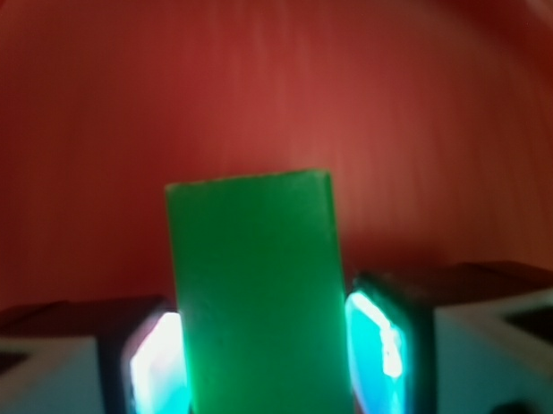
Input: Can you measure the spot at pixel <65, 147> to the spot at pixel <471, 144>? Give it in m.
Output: About 0.135 metres.
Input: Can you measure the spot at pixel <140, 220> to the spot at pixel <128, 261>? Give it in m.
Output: About 0.014 metres.
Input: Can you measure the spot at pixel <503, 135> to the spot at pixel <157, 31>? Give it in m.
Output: About 0.121 metres.
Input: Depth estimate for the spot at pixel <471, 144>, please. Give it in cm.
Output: About 9.6 centimetres.
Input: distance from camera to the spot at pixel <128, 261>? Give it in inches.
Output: About 3.7 inches.
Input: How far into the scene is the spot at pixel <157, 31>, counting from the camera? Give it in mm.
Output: About 94 millimetres.
